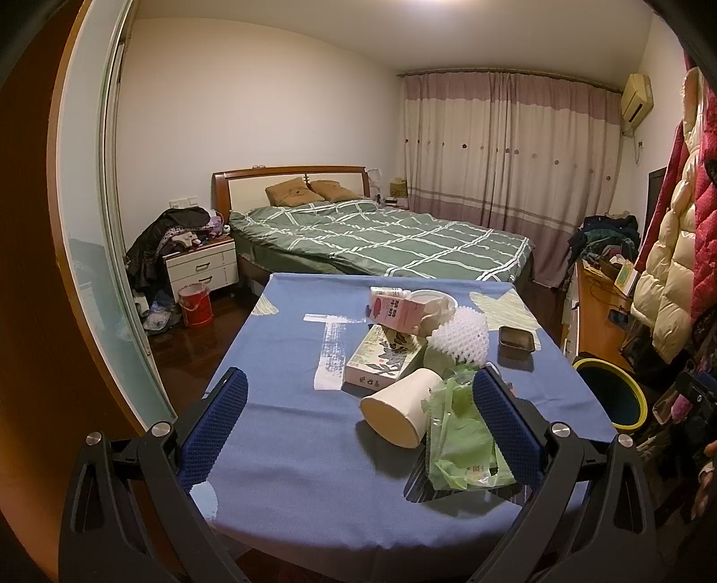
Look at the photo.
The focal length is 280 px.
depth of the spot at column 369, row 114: 2.943 m
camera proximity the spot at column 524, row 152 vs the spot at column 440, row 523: The spot at column 440, row 523
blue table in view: Yes
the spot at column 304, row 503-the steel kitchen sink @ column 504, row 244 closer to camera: Not visible
